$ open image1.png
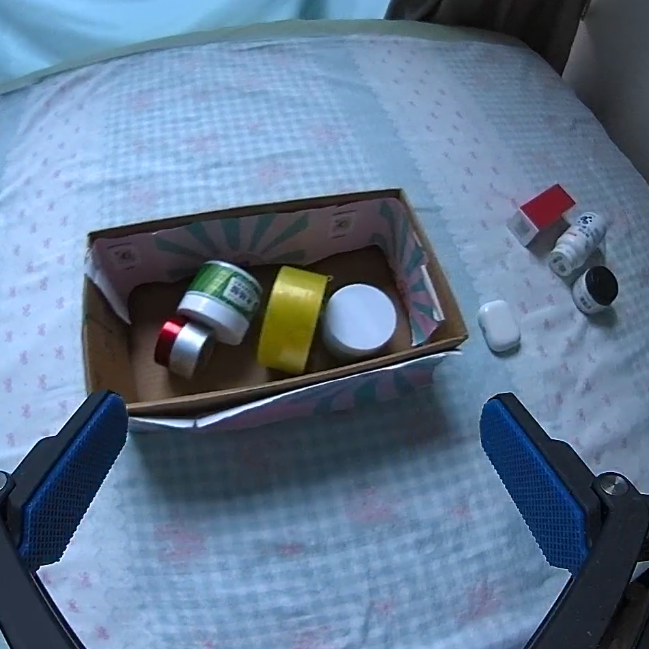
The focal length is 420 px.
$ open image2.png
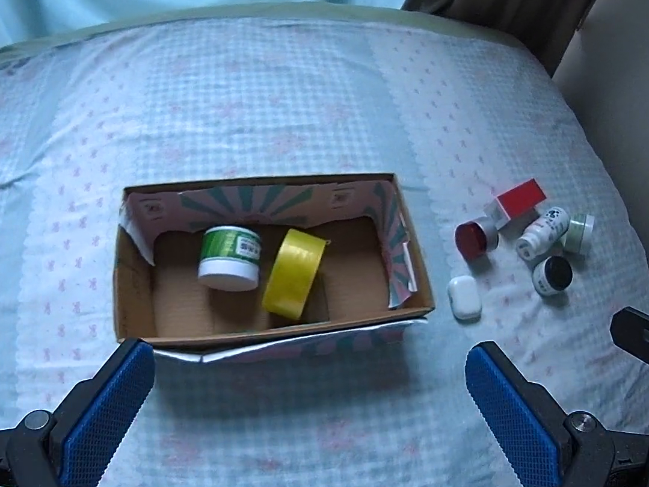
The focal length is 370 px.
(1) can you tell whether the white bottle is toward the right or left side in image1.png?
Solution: Right
